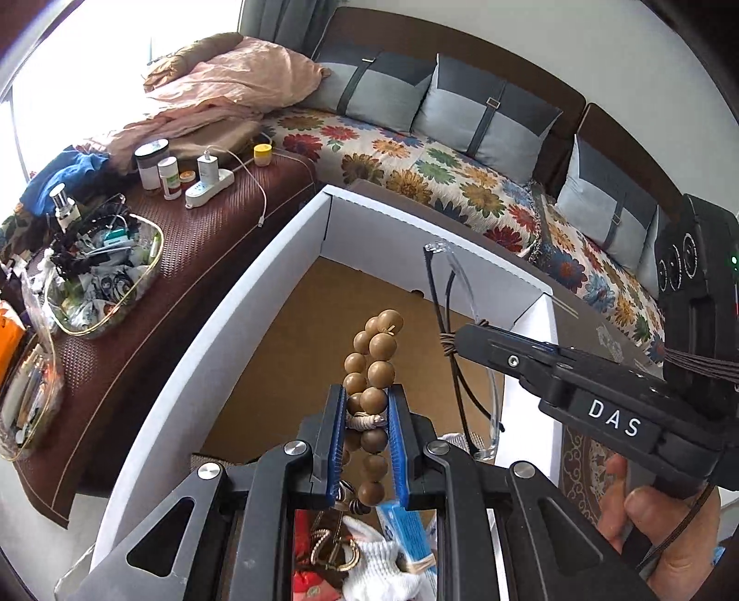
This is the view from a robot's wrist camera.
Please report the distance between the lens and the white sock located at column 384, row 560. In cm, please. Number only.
16.7
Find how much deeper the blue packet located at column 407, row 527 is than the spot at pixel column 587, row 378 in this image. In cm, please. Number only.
11.6
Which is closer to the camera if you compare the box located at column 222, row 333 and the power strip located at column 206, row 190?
box
